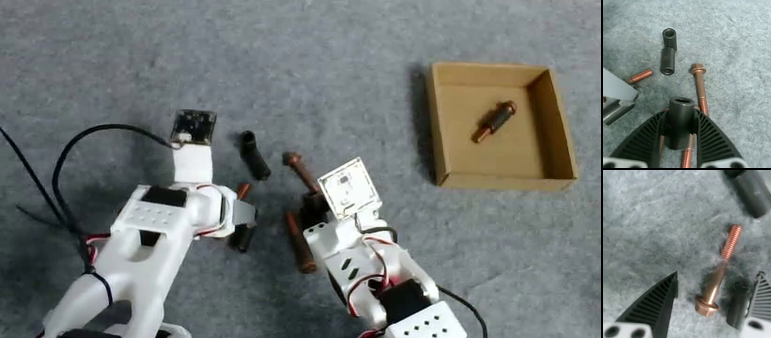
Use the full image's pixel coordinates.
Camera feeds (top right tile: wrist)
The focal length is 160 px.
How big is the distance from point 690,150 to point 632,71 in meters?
0.122

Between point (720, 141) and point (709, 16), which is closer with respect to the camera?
point (720, 141)

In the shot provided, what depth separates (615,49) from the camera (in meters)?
0.222

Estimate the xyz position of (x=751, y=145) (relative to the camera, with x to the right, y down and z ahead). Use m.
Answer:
(0.069, 0.067, 0.170)

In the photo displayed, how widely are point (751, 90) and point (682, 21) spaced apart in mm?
153

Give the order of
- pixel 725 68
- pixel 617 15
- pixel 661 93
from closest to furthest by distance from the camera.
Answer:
pixel 661 93 → pixel 725 68 → pixel 617 15

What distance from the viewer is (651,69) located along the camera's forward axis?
0.666ft

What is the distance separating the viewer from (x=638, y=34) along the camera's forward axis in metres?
0.238

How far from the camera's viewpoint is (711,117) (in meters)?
0.183

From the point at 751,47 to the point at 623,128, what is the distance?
0.206m

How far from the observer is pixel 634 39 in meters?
0.233

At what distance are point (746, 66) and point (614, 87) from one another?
169mm

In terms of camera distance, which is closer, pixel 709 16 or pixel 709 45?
pixel 709 45

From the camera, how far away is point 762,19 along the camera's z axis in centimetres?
27.0

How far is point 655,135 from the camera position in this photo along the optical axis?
98 millimetres

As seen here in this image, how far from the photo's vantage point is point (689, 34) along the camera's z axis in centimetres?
24.3

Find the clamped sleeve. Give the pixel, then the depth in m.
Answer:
(679,131), 0.120 m

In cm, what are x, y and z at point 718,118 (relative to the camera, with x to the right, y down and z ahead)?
(3.7, 4.0, 18.3)
